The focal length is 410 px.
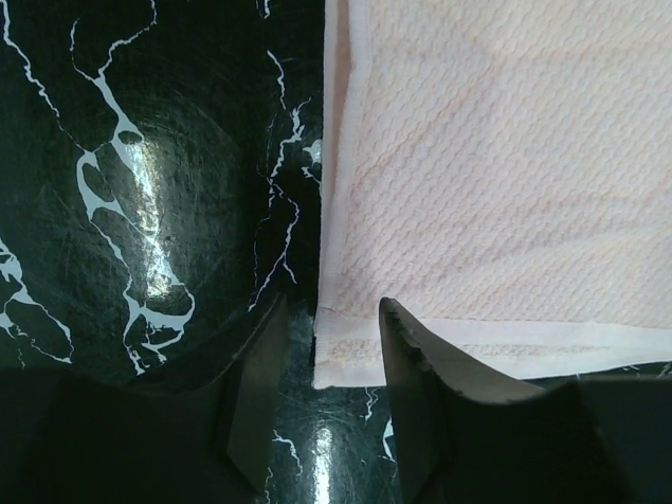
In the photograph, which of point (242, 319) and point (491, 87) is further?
point (491, 87)

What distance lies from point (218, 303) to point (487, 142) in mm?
122

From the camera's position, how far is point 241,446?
8.7cm

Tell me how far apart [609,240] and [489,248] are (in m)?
0.058

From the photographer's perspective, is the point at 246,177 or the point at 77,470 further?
the point at 246,177

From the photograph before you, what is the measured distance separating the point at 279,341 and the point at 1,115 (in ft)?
0.381

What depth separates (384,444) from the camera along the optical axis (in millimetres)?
198

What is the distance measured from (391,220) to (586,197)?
86 mm

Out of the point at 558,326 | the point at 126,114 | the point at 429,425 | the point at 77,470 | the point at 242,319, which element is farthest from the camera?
the point at 558,326

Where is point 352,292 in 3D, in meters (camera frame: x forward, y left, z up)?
(0.166, -0.007, -0.016)

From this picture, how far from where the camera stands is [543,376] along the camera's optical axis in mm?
200

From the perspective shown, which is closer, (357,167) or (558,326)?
(357,167)

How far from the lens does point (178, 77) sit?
13.9 centimetres

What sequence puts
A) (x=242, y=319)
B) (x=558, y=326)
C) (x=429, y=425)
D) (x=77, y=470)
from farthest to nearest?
(x=558, y=326) → (x=242, y=319) → (x=429, y=425) → (x=77, y=470)

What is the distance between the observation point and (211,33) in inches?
5.42

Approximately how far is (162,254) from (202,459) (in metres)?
0.107

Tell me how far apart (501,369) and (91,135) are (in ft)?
0.638

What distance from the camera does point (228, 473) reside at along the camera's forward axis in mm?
77

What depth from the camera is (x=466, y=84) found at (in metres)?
0.150

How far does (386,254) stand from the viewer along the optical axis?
0.164 m

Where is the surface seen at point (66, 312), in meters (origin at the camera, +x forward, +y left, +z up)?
(0.154, 0.101, -0.023)

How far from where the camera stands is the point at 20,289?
149mm

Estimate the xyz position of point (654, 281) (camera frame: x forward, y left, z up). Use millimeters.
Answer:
(193, -151, -14)
